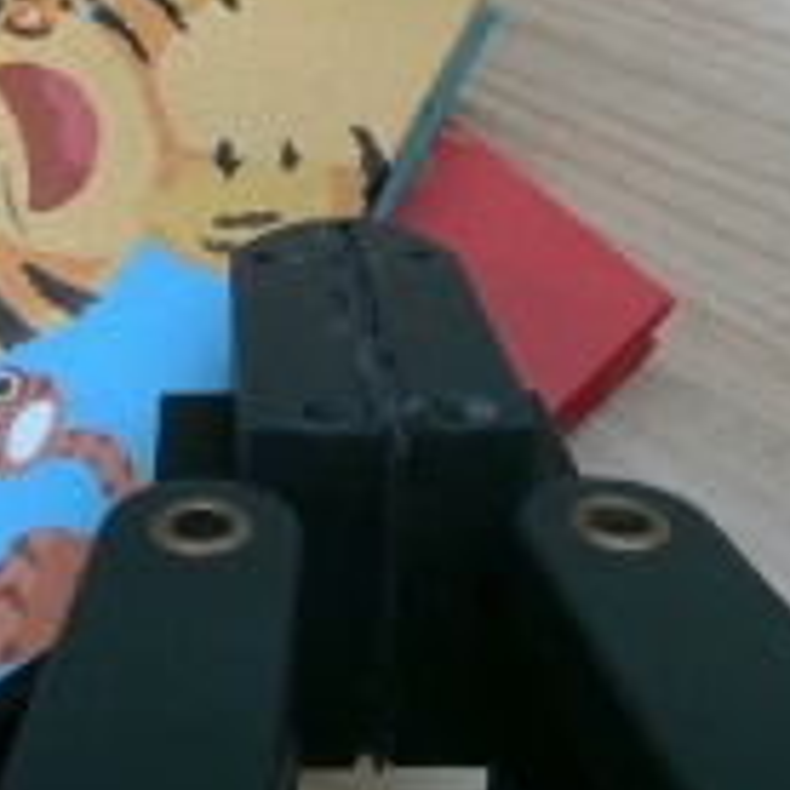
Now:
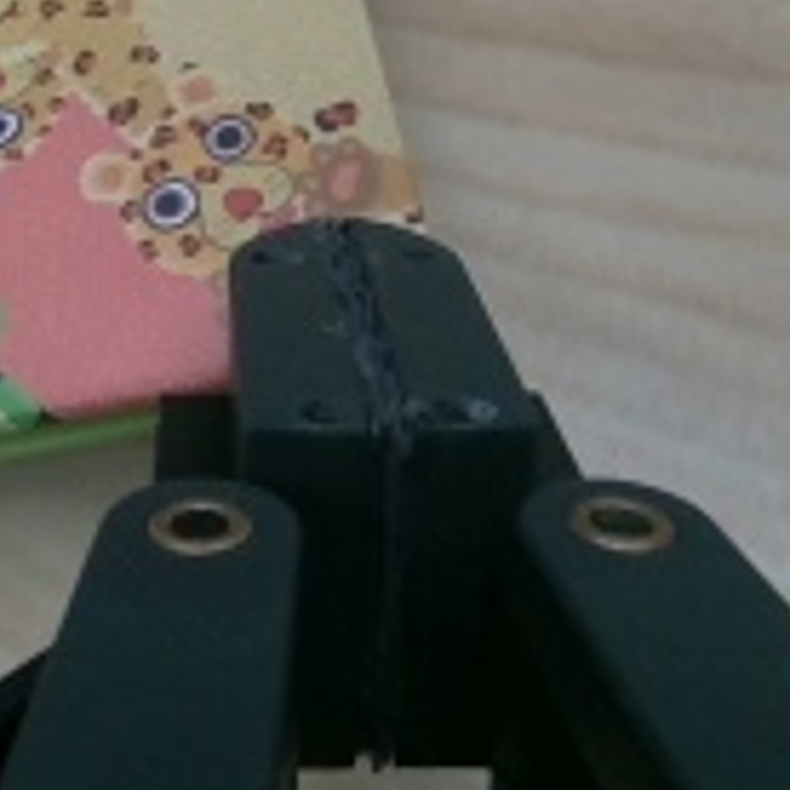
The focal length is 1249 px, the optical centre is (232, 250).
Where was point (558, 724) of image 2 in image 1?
on the gripper
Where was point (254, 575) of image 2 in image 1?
on the gripper
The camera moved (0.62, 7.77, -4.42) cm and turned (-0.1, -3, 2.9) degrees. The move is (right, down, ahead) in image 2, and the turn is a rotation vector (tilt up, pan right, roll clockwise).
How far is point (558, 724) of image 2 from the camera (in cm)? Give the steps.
Match in image 1: it moves with the camera, so can't triangulate
Depth by eye ~ 6.7 cm
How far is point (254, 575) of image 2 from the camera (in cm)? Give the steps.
Match in image 1: it moves with the camera, so can't triangulate
Depth by eye ~ 6.2 cm
